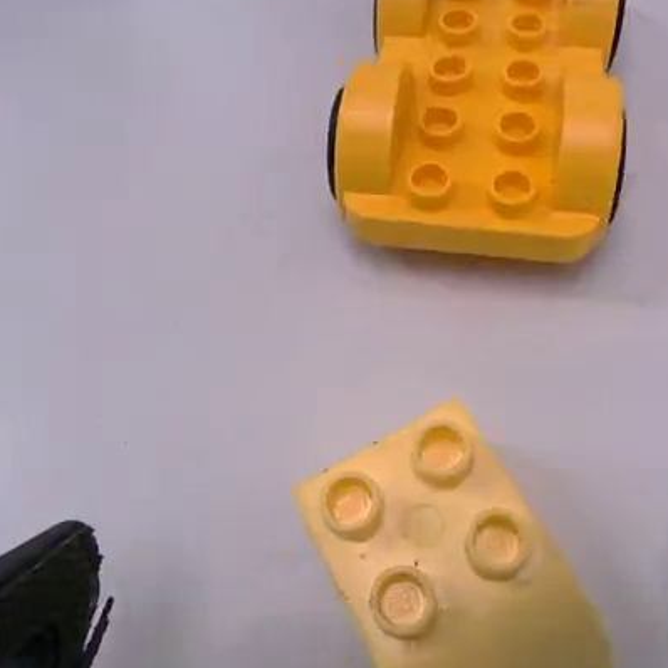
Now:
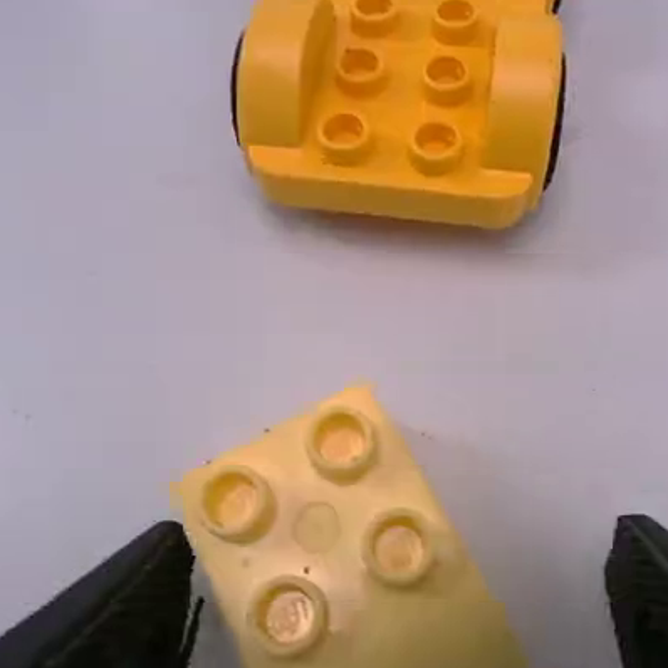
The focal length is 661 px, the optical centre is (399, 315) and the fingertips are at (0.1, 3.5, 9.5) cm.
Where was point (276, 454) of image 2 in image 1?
[385, 462]
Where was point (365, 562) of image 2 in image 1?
[467, 556]
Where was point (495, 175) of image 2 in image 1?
[566, 216]
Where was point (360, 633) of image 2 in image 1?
[466, 619]
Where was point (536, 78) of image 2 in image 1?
[601, 130]
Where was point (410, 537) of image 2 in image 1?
[507, 535]
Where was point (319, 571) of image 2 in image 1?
[427, 564]
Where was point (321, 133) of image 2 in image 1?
[410, 181]
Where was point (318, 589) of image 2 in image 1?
[428, 580]
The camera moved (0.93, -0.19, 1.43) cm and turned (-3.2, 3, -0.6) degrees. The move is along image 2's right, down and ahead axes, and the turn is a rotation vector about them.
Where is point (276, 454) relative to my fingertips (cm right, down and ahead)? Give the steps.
Match in image 1: (385, 462)
Lens distortion: small
With the camera's turn undone = (385, 462) rotated by (3.2, -3, 0.6) degrees = (349, 424)
Shift in x = 349 - 276 = 73 px
Pixels from centre = 349 - 399 = -50 px
Depth = (focal length * move right - pixels from centre * move ahead) / shift = (661 * 0.93 - (-50) * 1.43) / 73 = (614.73 - (-71.5)) / 73 = 686.23 / 73 = 9.4 cm
Right of the camera = (x - centre x) * depth / focal length = (276 - 399) * 9.4 / 661 = -1.7 cm
Down from the camera = (y - centre y) * depth / focal length = (454 - 315) * 9.4 / 661 = 2.0 cm
Offset = (right, down, depth) - fingertips = (-1.7, 2.0, 9.4) - (0.1, 3.5, 9.5) = (-1.8, -1.5, -0.1) cm
Would closing now pinch that exact spot? maybe
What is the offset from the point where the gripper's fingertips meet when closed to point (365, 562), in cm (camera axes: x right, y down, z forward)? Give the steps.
Match in image 1: (467, 556)
Lens distortion: small
With the camera's turn undone = (467, 556) rotated by (3.2, -3, 0.6) degrees = (429, 515)
Shift in x = 429 - 365 = 64 px
Pixels from centre = 429 - 399 = 30 px
Depth = (focal length * move right - pixels from centre * move ahead) / shift = (661 * 0.93 - 30 * 1.43) / 64 = (614.73 - 42.9) / 64 = 571.83 / 64 = 8.9 cm
Right of the camera = (x - centre x) * depth / focal length = (365 - 399) * 8.9 / 661 = -0.5 cm
Down from the camera = (y - centre y) * depth / focal length = (562 - 315) * 8.9 / 661 = 3.3 cm
Offset = (right, down, depth) - fingertips = (-0.5, 3.3, 8.9) - (0.1, 3.5, 9.5) = (-0.6, -0.2, -0.6) cm
Would closing now pinch that exact spot? yes
